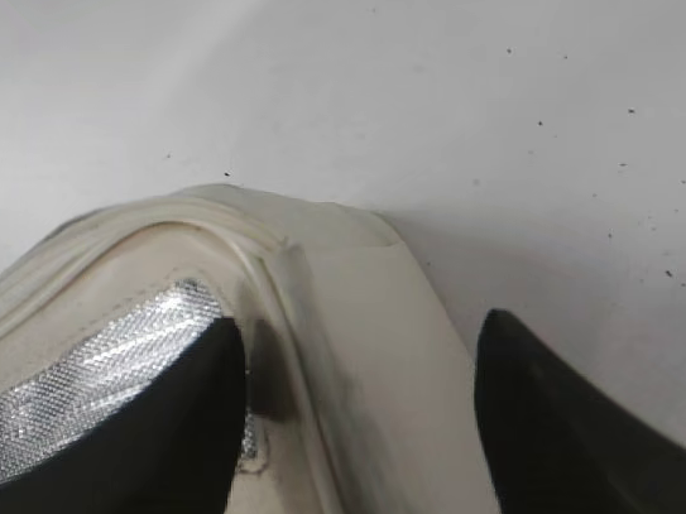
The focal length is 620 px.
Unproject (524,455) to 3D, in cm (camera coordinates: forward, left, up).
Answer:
(9.3, -2.7, -3.0)

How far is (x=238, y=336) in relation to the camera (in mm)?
115

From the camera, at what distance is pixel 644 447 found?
0.246ft

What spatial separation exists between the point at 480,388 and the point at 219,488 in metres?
0.05

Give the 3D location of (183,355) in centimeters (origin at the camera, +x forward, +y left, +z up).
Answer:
(10.2, 2.6, -1.6)

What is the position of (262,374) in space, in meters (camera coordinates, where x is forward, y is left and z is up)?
(0.123, 0.016, -0.023)

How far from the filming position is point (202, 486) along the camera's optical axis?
9.7cm

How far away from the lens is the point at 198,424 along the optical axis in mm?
94

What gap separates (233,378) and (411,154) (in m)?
0.12

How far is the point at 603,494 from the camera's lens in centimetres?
6.6

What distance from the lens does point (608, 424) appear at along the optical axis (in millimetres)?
80

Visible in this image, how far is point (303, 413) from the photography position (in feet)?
0.39

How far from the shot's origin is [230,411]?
0.11m

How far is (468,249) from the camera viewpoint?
7.84 inches

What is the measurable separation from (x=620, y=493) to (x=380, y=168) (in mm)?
156
